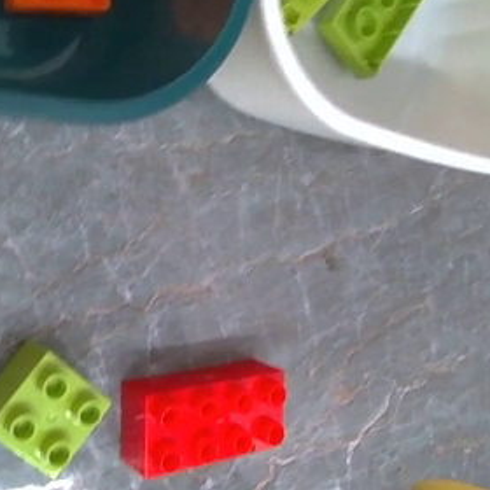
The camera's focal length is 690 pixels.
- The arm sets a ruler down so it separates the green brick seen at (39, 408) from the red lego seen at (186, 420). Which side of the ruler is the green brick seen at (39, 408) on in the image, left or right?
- left
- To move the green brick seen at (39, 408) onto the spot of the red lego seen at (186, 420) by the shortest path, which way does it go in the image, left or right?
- right
